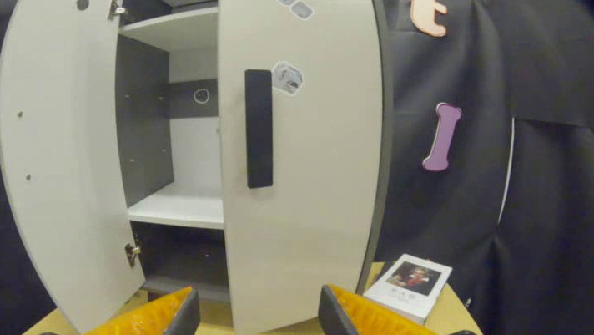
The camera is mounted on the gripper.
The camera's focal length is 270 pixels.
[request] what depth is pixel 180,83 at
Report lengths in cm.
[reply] around 65.3 centimetres
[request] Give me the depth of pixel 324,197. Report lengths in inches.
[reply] around 15.4 inches
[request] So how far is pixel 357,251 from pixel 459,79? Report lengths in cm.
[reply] around 89.5 centimetres
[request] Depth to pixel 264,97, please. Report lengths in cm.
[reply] around 29.6 centimetres
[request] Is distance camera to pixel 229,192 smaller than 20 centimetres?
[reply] no
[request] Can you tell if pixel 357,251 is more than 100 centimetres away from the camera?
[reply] no
